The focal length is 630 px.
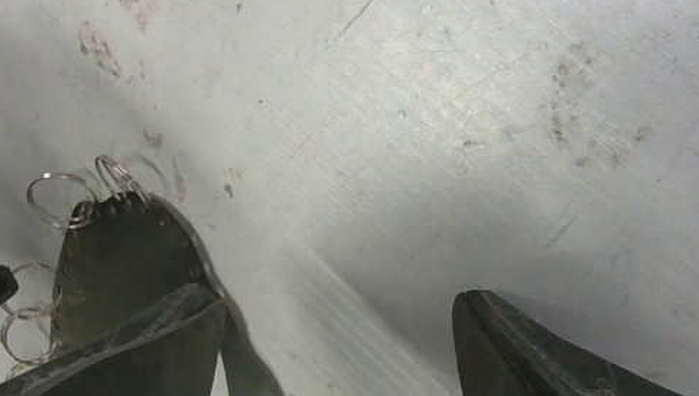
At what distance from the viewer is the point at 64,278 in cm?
24.4

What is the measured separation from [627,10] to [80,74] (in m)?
0.167

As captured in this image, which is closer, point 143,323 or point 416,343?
point 143,323

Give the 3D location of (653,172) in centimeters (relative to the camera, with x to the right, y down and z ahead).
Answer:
(6.0, -0.5, 12.3)

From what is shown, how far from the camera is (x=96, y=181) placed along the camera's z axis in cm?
21.8

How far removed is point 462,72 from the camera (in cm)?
13.9

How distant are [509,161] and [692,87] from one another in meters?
0.038

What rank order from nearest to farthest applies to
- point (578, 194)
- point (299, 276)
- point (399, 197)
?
point (578, 194) < point (399, 197) < point (299, 276)

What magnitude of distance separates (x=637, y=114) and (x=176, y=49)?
0.125 metres

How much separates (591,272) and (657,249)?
14 mm

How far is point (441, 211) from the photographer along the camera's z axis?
0.492 feet

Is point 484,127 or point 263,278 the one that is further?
point 263,278

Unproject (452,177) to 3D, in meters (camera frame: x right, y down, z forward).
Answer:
(0.024, -0.005, 0.146)

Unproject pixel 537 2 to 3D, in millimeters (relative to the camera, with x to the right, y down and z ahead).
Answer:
(38, -39, 127)

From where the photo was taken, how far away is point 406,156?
151 mm

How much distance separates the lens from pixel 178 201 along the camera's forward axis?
0.198 m

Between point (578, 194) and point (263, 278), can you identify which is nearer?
point (578, 194)

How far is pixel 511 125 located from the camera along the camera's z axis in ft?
0.446

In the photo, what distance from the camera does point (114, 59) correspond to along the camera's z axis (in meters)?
0.198

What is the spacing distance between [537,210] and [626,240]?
1.9 cm

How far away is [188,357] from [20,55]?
0.157 meters

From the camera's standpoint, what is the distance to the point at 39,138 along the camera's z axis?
0.230 meters

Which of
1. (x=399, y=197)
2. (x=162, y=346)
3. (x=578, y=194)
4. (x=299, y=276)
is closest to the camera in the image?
(x=162, y=346)
